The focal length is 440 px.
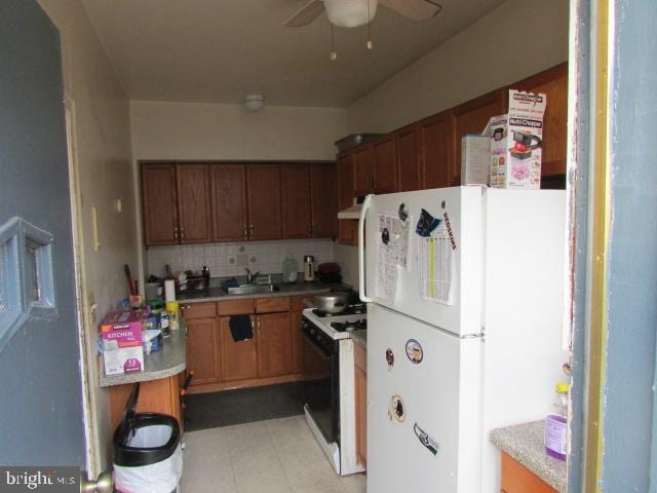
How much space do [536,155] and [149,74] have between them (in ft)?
9.07

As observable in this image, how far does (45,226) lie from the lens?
741 millimetres

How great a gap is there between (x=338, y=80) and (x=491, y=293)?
8.34 ft

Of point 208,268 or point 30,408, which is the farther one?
point 208,268

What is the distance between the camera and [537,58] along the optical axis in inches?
80.4

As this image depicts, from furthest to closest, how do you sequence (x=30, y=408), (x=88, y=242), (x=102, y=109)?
1. (x=102, y=109)
2. (x=88, y=242)
3. (x=30, y=408)

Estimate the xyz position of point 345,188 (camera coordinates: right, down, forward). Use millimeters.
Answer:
(138, -473, 3586)

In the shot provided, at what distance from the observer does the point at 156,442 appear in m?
2.18

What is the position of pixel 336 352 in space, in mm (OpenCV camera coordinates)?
(44, 610, 2523)

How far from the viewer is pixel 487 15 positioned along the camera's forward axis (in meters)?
2.32

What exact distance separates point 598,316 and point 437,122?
204cm

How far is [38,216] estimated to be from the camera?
708 millimetres

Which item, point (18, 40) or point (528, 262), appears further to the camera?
point (528, 262)

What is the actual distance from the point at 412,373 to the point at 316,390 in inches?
54.7

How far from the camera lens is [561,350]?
1.51 m

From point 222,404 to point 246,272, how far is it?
4.39 feet

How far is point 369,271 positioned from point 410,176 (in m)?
0.83

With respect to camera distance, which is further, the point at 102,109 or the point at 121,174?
the point at 121,174

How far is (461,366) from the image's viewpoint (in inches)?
55.2

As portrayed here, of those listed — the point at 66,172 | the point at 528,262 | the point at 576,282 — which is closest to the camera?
the point at 576,282

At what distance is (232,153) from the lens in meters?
4.08

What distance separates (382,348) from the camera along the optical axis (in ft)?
6.23

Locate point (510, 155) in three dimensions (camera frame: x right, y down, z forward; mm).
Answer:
(609, -304, 1471)
